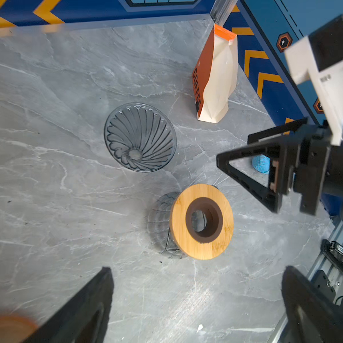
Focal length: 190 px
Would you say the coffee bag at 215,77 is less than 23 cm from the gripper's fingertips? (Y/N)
N
